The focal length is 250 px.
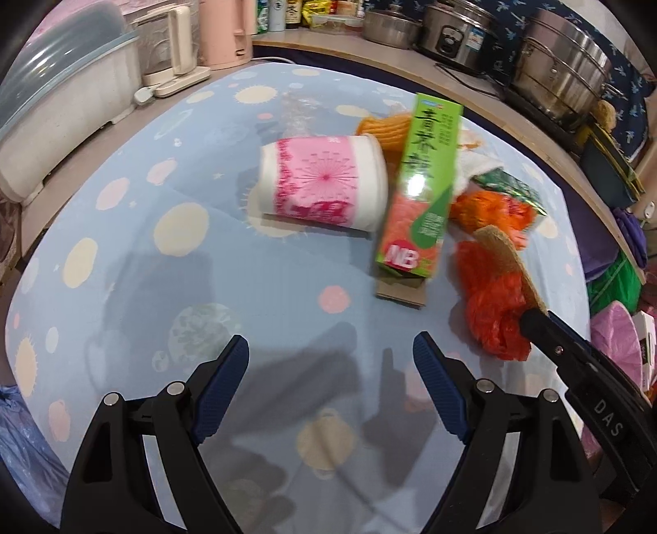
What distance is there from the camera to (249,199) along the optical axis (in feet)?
0.64

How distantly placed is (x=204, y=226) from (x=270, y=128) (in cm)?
14.7

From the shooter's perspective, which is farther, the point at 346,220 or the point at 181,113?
the point at 181,113

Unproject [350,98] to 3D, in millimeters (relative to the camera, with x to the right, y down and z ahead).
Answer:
(31, -250, 315)

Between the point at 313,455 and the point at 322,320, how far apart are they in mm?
86

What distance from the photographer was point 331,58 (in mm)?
435

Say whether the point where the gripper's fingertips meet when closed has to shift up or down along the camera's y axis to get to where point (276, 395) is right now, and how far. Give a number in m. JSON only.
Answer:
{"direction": "down", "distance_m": 0.040}

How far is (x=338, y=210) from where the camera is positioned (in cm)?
16.3

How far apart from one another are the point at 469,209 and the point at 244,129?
0.25 metres

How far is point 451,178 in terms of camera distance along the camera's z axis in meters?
0.15

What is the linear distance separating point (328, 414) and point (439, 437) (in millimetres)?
79

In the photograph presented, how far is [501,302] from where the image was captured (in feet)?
0.43

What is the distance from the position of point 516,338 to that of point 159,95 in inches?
26.01

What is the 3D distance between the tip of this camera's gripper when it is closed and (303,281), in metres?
0.05

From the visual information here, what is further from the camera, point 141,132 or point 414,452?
point 141,132

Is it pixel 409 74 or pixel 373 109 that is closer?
pixel 373 109

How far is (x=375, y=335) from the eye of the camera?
0.515ft

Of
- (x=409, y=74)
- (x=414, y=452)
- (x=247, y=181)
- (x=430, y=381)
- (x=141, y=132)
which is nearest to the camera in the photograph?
(x=430, y=381)

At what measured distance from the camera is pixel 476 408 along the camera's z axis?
0.06 meters

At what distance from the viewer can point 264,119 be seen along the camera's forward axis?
0.26m

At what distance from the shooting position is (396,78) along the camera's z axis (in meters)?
0.40

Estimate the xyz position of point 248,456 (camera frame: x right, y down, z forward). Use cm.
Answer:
(-4.7, 11.0, 11.1)

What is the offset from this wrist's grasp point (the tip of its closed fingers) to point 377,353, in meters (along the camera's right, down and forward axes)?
(0.031, 0.020, 0.021)

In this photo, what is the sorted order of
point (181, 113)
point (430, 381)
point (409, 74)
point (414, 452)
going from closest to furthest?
point (430, 381), point (414, 452), point (181, 113), point (409, 74)

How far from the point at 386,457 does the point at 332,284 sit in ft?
0.40

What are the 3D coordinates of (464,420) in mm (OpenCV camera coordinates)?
(43, 49, 60)

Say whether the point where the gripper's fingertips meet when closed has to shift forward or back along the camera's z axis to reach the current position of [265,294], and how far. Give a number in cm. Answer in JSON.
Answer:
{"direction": "forward", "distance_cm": 3.0}
